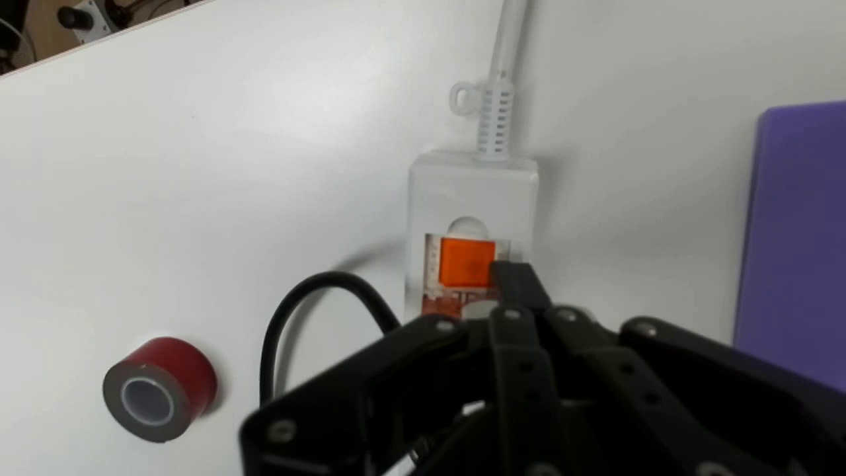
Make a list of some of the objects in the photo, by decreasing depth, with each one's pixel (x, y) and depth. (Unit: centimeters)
- red tape roll: [160, 388], 25.0 cm
- purple rectangular board: [791, 315], 21.4 cm
- white power strip: [466, 213], 17.9 cm

